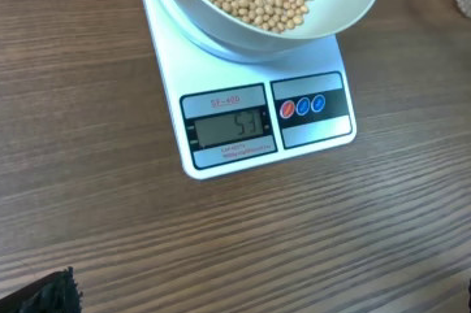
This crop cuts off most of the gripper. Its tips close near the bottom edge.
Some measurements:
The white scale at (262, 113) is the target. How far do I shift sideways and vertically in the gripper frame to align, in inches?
It's 0.7 inches to the left and 1.9 inches down in the gripper's frame.
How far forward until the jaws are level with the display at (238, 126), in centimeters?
The display at (238, 126) is 22.3 centimeters ahead.
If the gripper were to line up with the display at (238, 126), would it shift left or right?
The answer is left.
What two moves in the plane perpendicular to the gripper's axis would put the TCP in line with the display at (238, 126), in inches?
To center the display at (238, 126) on the tool axis, the gripper moves 1.4 inches to the left and 2.1 inches down.
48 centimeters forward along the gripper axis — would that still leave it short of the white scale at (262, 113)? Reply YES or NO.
NO
